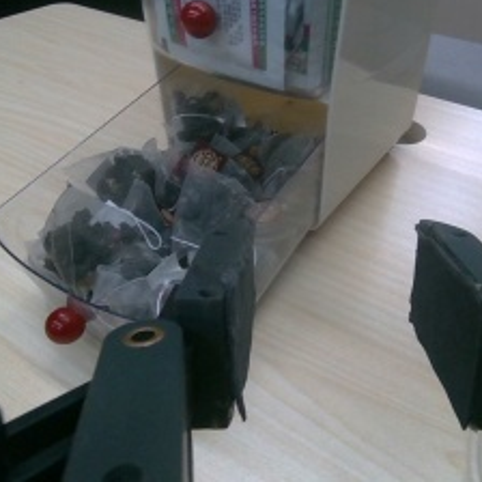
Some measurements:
To fit around the small red knob at (65, 323), the fingers should spread 16 mm.
From the look of it, the small red knob at (65, 323) is 213 mm from the camera.
